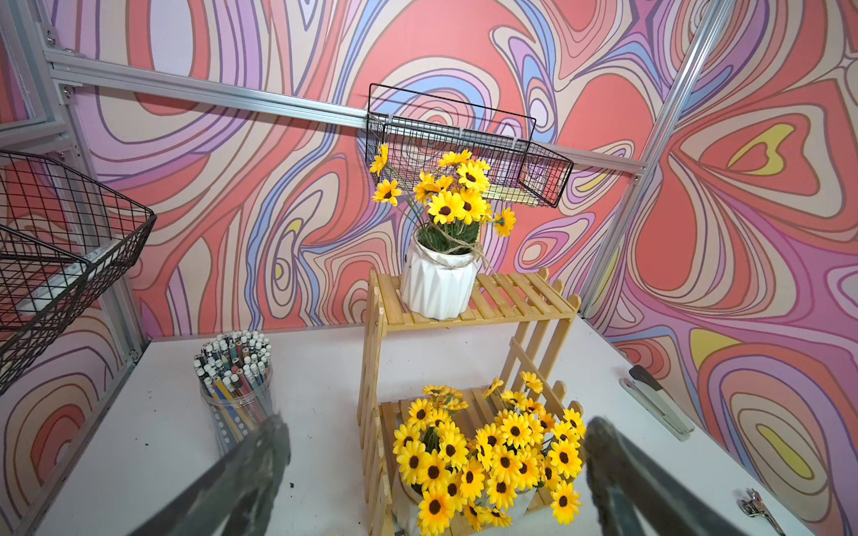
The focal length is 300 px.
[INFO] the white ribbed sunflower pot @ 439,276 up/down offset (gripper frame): 0.075 m down
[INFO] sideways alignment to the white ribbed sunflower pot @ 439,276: 0.010 m to the right
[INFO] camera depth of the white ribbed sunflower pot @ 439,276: 0.336 m
